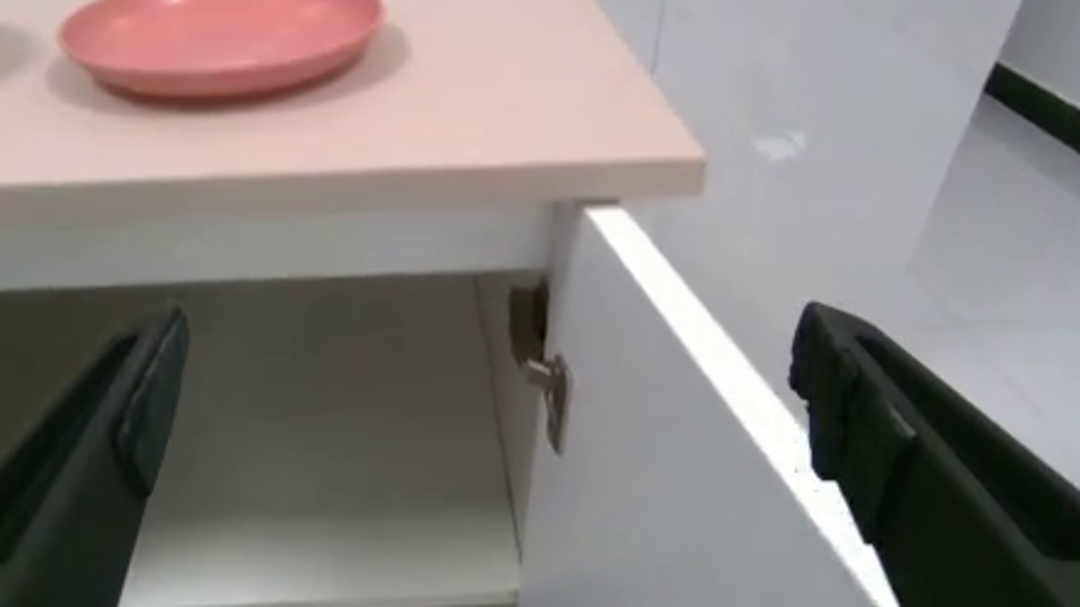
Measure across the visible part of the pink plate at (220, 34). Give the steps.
True size ≈ 16.2 cm
Edge pixels: (64, 46), (378, 23)
Apparent size = √((378 - 64)² + (46 - 23)²) = 315 px
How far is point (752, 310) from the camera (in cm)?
119.4
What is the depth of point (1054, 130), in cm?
165.1
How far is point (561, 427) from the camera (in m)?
0.409
